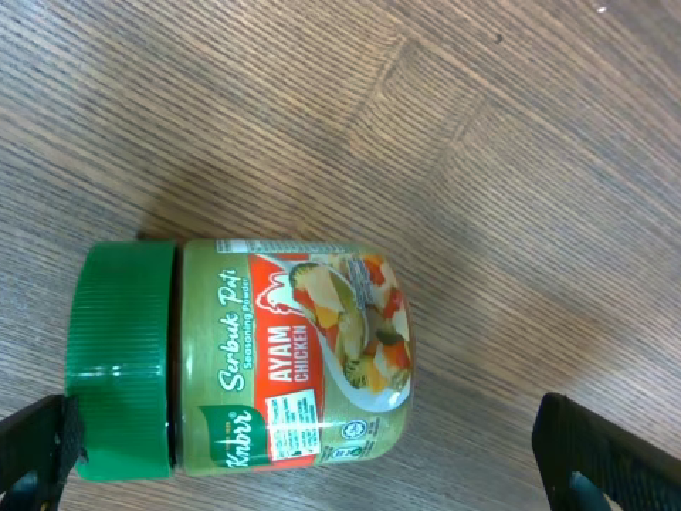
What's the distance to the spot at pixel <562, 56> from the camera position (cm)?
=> 17.7 cm
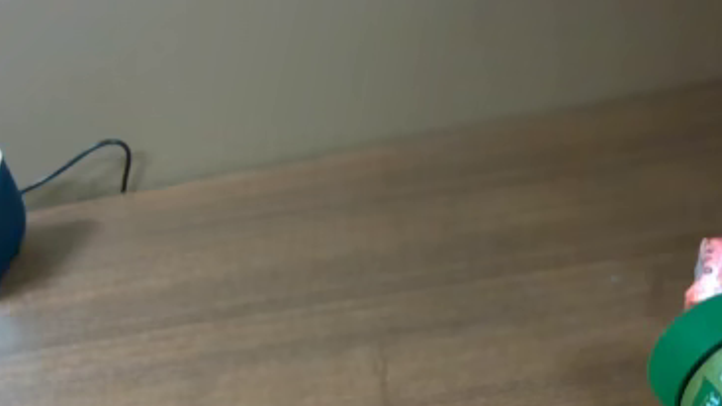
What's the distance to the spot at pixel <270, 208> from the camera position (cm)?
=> 54.1 cm
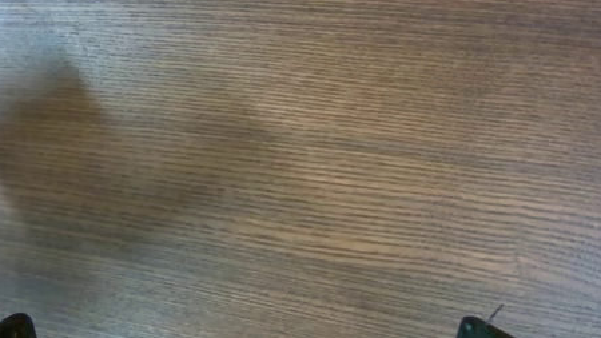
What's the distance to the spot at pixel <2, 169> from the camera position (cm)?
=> 21.5 cm
